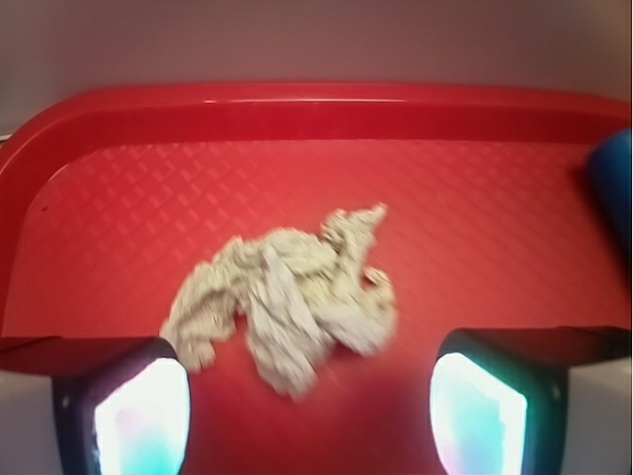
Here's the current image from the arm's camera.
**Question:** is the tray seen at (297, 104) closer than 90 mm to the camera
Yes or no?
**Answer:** no

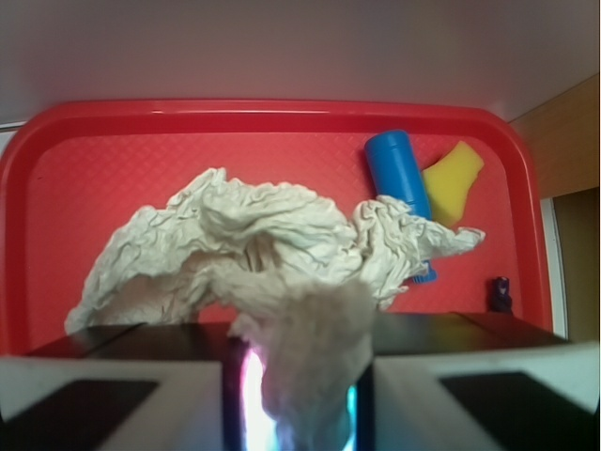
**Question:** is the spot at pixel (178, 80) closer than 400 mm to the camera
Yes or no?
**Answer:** yes

